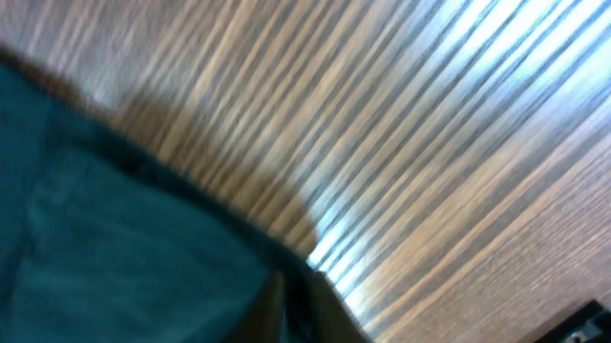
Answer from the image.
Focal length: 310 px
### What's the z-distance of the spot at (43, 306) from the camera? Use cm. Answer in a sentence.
In this image, the depth of the spot at (43, 306) is roughly 13.5 centimetres.

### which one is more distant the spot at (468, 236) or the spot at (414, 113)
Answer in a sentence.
Seen from the camera, of the spot at (468, 236) and the spot at (414, 113) the further one is the spot at (468, 236).

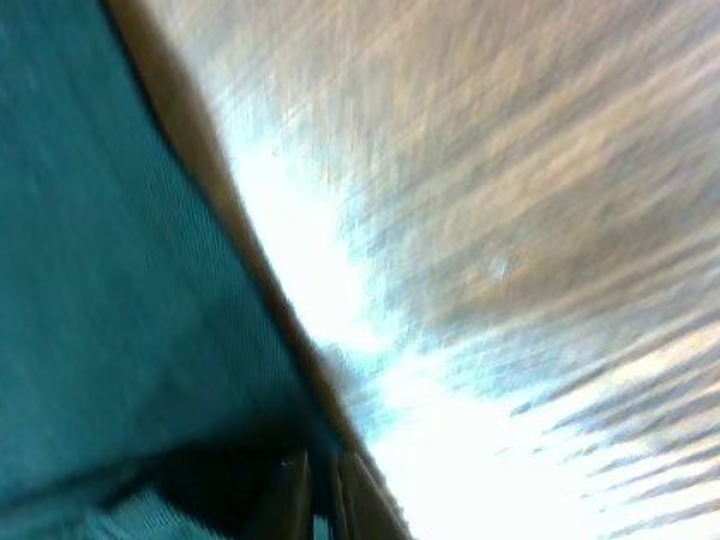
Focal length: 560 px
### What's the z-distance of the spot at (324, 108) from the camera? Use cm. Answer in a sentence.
In this image, the depth of the spot at (324, 108) is roughly 10.3 centimetres.

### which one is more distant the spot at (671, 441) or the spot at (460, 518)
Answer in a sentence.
Seen from the camera, of the spot at (671, 441) and the spot at (460, 518) the further one is the spot at (460, 518).

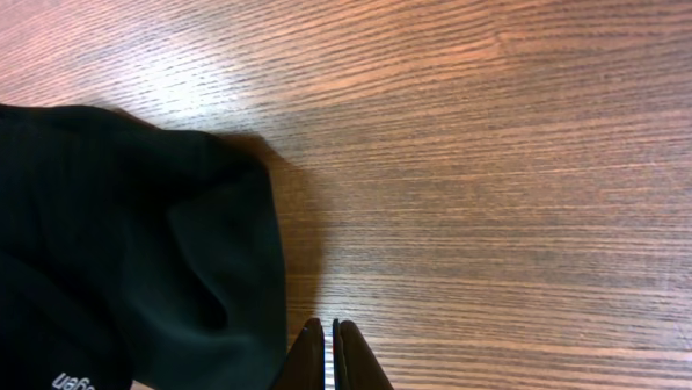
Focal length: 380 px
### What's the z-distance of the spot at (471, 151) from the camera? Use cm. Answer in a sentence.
In this image, the depth of the spot at (471, 151) is roughly 16.1 centimetres.

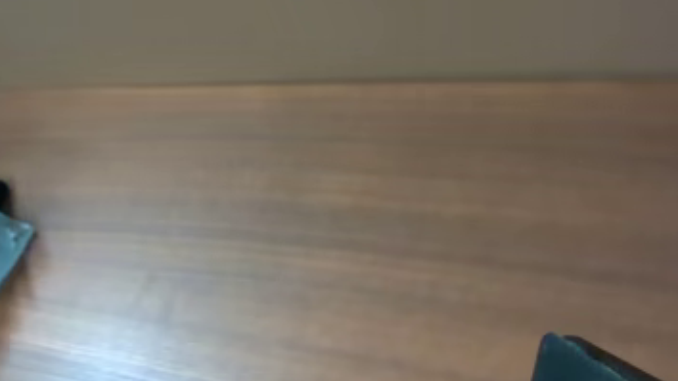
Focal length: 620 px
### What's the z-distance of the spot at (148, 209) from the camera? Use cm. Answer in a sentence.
In this image, the depth of the spot at (148, 209) is roughly 66.6 centimetres.

